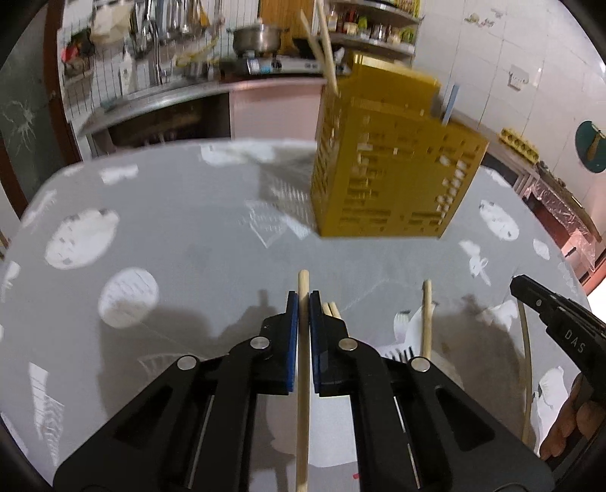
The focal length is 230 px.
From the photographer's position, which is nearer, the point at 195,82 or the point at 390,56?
the point at 195,82

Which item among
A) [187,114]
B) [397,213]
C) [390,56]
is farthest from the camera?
[390,56]

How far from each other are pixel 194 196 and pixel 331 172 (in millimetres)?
155

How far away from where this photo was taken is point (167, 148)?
0.309m

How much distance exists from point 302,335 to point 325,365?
4.2 centimetres

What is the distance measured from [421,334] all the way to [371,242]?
0.102 m

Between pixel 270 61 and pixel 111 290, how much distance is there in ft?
3.542

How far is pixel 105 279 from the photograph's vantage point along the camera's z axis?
0.508 feet

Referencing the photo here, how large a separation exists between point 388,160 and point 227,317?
0.170m

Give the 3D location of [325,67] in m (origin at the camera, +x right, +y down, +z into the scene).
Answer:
(0.020, -0.152, 0.164)

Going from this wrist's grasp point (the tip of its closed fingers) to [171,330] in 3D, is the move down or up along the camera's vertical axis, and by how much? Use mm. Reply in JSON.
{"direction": "down", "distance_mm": 30}

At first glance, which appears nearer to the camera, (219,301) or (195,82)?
(219,301)

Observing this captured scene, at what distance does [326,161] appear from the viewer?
194 millimetres

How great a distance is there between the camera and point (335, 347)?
74 millimetres

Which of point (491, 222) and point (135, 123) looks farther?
point (135, 123)

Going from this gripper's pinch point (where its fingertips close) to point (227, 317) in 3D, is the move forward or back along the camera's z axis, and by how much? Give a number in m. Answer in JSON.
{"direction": "forward", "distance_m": 0.027}

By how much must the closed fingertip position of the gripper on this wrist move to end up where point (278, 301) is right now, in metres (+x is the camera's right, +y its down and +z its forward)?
(-0.018, 0.011, 0.042)

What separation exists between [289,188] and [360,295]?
0.147m

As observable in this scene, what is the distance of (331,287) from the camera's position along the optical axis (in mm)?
186

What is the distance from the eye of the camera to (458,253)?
0.228 metres

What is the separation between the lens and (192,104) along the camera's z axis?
762 millimetres

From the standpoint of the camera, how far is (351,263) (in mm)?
205

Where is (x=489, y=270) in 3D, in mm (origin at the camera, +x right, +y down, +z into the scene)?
(225, 35, 215)

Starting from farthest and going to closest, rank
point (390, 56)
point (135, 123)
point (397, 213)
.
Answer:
point (390, 56)
point (135, 123)
point (397, 213)

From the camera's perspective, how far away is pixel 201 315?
155mm

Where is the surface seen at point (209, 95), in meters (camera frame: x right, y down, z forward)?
(-0.391, -0.607, 0.786)

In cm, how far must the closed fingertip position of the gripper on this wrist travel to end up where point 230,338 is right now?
6.2
